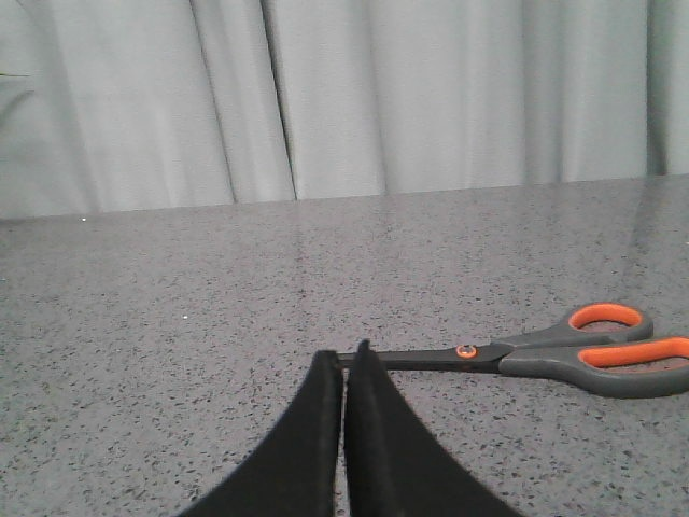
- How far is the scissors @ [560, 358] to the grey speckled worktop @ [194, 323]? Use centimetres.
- Estimated: 22.6 centimetres.
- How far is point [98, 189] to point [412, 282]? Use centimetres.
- Estimated: 41.5 centimetres.
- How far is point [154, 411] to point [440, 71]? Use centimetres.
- Estimated: 45.0 centimetres.
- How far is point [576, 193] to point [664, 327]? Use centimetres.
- Estimated: 26.8 centimetres.
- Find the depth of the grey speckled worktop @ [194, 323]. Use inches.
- About 14.0 inches.
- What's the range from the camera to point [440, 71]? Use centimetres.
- The depth is 57.3 centimetres.
